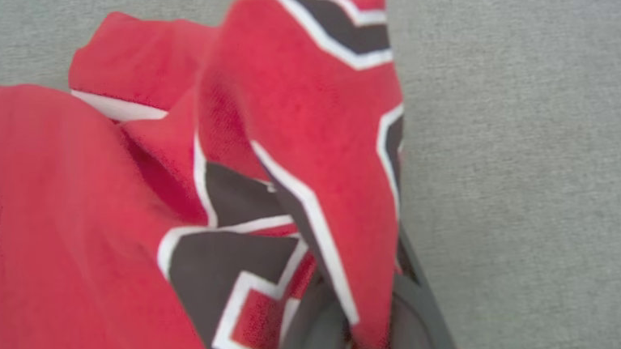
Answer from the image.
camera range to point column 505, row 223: 17 cm
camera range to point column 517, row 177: 17 cm
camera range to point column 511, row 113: 18 cm
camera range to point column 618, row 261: 15 cm
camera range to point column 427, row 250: 17 cm
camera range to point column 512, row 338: 15 cm
